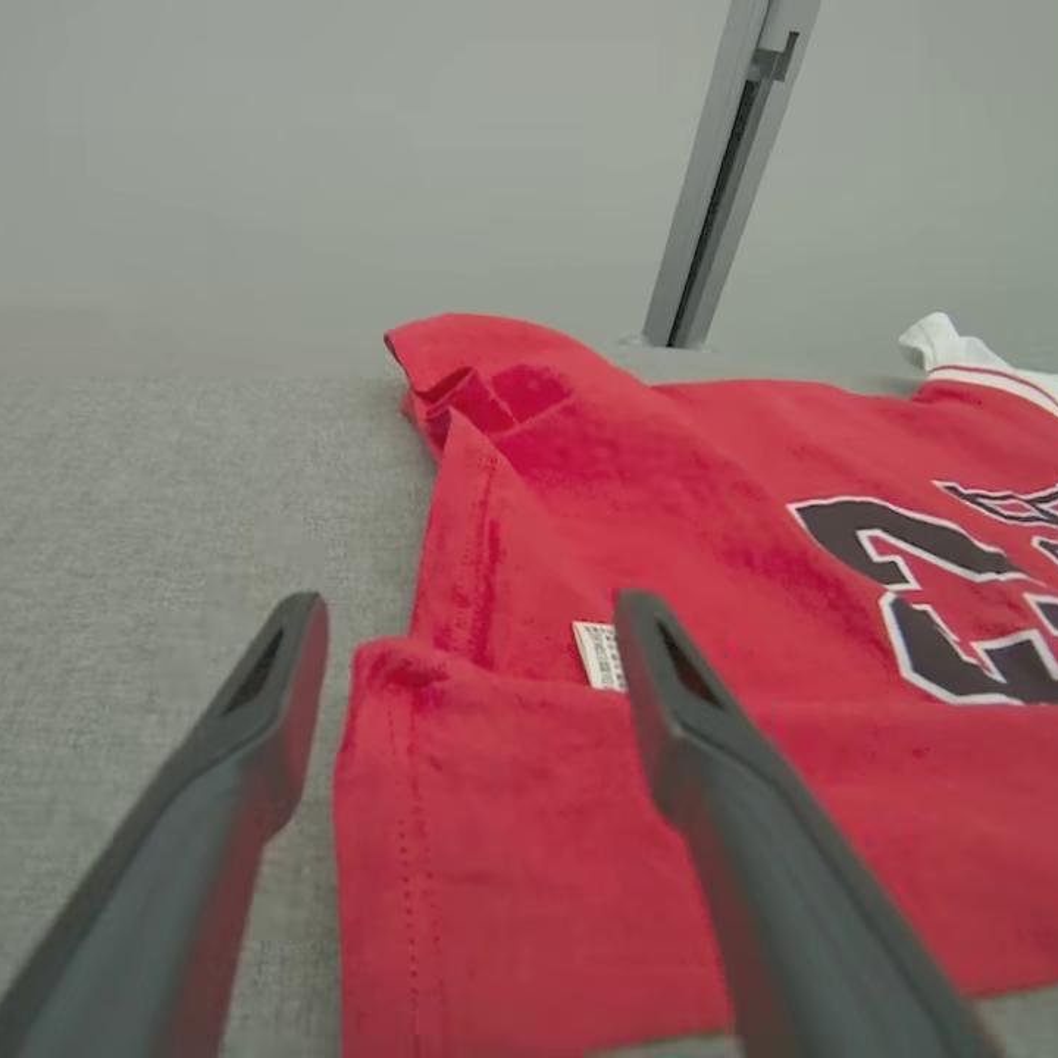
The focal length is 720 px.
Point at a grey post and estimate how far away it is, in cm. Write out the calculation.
Position in the image: (728, 163)
Edge pixels: (691, 157), (759, 180)
Apparent size = √((759 - 691)² + (180 - 157)²) = 72 px
Physical size ≈ 6.6 cm
Depth = focal length · physical size / apparent size = 720 · 6.6 / 72 = 66.0 cm
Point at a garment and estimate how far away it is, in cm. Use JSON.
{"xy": [976, 570], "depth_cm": 23.7}
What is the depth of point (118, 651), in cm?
18.1
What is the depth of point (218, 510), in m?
0.228
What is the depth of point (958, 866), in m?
0.152
